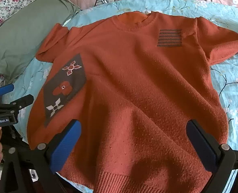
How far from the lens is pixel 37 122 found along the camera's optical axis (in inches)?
10.45

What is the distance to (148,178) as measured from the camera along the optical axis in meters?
0.137

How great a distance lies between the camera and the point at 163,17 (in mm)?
342

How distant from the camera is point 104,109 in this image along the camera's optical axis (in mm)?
202

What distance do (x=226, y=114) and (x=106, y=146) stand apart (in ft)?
0.597

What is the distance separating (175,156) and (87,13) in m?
0.700

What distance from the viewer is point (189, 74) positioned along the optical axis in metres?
0.212

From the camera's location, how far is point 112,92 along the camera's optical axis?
0.728 ft

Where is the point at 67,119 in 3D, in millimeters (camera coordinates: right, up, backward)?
(-109, -49, -245)

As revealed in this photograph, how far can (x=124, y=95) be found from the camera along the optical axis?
0.775 ft

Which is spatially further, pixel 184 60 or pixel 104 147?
pixel 184 60

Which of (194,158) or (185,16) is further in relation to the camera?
(185,16)

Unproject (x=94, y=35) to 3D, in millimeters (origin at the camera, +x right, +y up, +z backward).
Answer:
(-92, 216, -402)

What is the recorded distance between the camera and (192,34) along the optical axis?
267 mm

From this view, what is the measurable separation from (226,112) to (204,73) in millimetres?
83

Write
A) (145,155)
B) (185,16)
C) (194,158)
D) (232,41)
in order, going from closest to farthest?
(194,158) < (145,155) < (232,41) < (185,16)

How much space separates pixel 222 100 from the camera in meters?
0.160

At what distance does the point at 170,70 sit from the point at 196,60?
66mm

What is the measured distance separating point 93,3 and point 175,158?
77.4 centimetres

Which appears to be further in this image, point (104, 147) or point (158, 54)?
point (158, 54)

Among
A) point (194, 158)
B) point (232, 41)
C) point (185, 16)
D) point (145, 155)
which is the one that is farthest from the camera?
point (185, 16)

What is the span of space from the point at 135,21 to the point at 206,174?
457 mm

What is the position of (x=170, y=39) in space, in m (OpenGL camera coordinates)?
(0.141, 0.159, -0.299)
